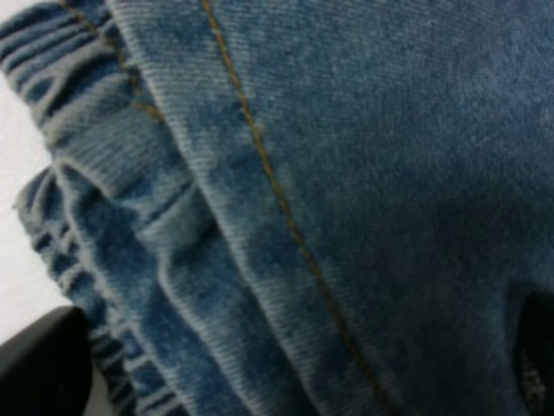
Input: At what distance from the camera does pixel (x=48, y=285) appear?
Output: 11.6 cm
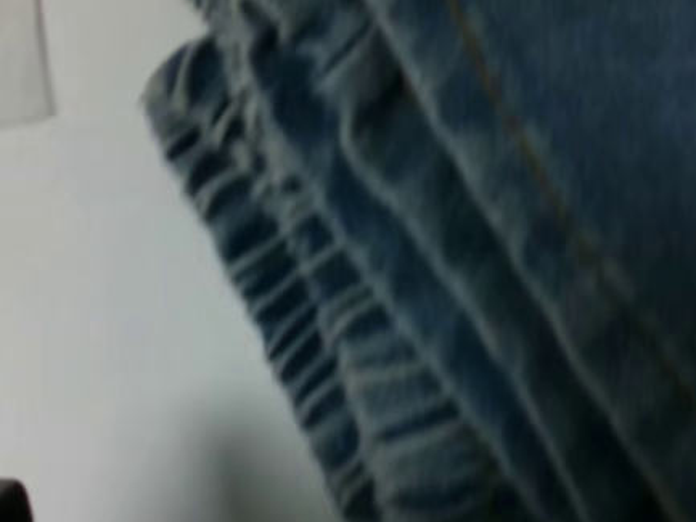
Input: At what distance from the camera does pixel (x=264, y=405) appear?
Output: 17.9 cm
